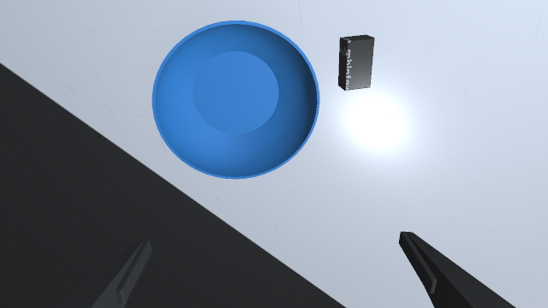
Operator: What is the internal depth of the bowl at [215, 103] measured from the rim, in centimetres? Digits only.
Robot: 4.2
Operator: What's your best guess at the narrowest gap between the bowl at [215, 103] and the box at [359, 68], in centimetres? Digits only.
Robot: 4.2
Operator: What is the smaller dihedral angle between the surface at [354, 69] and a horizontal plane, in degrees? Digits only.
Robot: 0
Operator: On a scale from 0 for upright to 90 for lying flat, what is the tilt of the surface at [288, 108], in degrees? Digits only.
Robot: 49
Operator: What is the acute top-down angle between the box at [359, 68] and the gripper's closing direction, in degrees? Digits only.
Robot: 87
